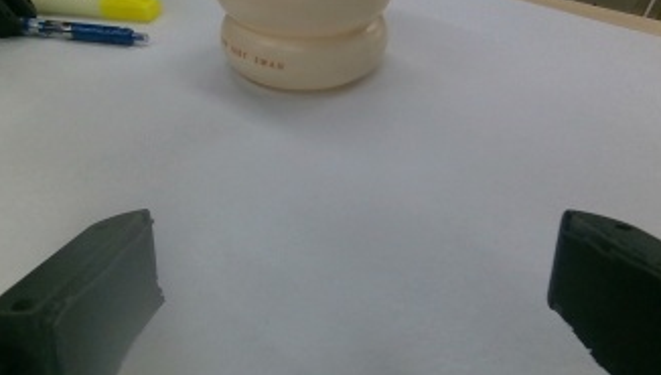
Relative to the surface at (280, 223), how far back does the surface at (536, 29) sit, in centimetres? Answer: 15.6
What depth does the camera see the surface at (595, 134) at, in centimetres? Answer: 23.4
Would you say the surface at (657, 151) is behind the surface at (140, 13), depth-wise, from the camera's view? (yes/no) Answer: no
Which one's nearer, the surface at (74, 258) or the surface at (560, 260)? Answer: surface at (74, 258)
